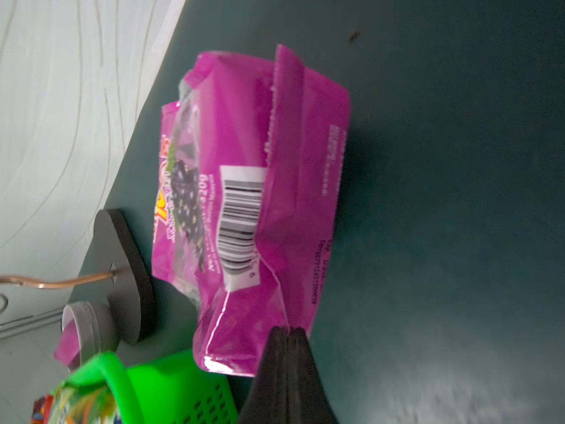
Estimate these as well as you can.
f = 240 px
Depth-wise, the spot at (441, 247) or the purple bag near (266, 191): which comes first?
purple bag near (266, 191)

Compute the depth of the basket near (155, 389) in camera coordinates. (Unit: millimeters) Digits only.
193

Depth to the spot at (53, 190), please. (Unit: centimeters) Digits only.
41

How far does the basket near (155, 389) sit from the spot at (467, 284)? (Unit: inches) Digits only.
9

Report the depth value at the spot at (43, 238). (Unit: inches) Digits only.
19

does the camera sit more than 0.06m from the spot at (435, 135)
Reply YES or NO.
YES

